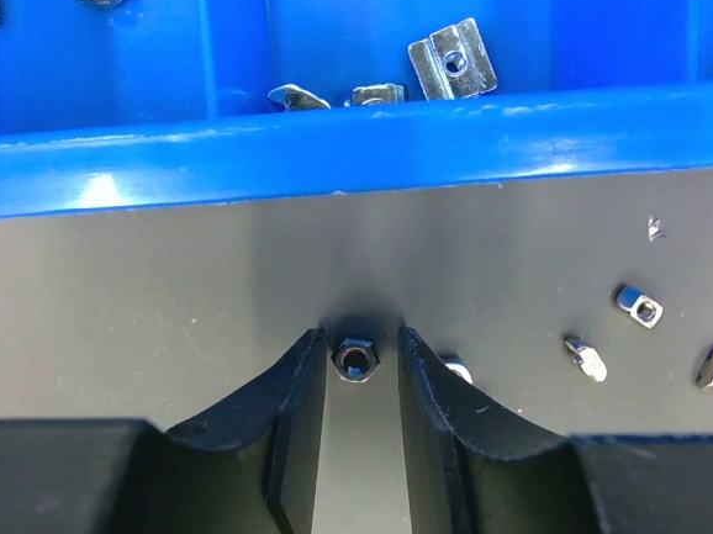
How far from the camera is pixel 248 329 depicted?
152 mm

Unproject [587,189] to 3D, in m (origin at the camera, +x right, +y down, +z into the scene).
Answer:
(0.070, -0.024, 0.146)

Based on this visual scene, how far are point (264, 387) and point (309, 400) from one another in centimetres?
1.1

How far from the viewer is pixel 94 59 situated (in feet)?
0.45

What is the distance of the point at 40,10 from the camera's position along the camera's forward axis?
0.14m

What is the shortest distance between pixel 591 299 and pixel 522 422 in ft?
0.29

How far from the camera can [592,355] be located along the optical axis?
14.6 cm

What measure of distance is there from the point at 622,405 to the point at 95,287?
173 millimetres

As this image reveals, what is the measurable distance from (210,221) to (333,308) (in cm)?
4.7

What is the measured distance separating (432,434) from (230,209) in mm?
101

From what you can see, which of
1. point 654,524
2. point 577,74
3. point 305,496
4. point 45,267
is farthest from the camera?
point 45,267

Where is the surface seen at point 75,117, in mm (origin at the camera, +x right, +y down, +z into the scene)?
(-82, -44, 140)

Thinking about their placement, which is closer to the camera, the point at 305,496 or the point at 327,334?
the point at 305,496

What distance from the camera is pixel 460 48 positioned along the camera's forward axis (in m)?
0.13

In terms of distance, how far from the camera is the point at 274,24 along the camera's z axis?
13.7 centimetres

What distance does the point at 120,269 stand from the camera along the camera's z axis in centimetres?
15.0

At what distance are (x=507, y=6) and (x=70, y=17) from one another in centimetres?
12.3

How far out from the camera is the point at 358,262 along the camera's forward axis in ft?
0.49

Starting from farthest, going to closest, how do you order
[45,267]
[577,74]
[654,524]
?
[45,267]
[577,74]
[654,524]

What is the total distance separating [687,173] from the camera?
14.5 centimetres

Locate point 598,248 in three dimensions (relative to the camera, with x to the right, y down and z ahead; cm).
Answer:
(7.5, -0.6, 14.8)

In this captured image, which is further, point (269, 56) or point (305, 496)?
point (269, 56)

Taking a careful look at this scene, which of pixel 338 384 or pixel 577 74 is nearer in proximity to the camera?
pixel 577 74
